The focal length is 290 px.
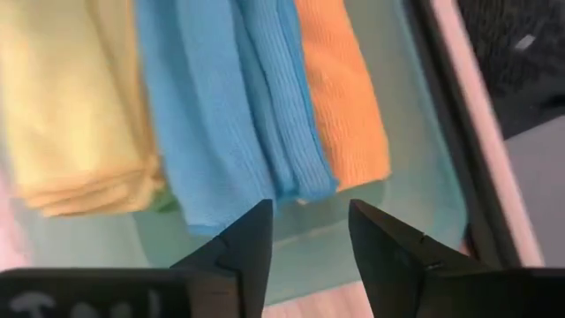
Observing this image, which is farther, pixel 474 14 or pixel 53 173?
pixel 474 14

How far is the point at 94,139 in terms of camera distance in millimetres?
121

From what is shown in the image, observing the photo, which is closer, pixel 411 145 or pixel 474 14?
pixel 411 145

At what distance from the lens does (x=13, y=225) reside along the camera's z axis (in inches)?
7.53

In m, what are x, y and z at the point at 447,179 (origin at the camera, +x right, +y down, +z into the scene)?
(0.110, 0.013, 0.192)

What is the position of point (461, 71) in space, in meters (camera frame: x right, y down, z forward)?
(0.116, -0.058, 0.185)

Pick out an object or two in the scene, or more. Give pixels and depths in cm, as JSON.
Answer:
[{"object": "basket", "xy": [415, 177], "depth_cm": 19.2}]

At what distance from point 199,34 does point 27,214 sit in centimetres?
17.6

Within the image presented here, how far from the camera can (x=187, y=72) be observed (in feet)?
0.432

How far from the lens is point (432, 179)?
0.192 metres

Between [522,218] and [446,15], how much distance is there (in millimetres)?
143

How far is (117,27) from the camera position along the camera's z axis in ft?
0.435

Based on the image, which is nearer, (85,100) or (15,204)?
(85,100)

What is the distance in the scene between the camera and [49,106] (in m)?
0.120

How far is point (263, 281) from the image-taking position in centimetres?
8.4

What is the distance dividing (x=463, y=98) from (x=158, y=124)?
185 mm

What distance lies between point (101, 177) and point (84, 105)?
0.031 metres

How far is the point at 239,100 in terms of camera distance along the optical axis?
0.425 feet
